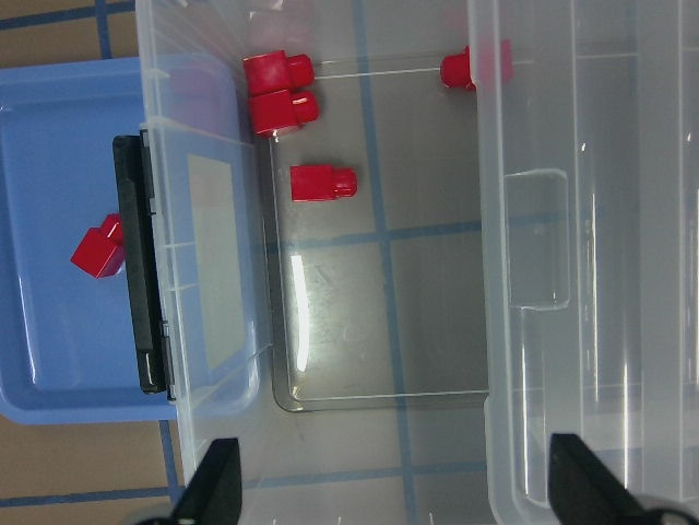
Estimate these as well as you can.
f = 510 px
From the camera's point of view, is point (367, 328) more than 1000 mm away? no
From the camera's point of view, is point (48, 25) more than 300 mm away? yes
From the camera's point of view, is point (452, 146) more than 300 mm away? yes
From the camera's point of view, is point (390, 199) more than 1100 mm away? no
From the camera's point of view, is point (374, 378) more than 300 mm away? yes
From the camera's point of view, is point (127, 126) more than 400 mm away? yes
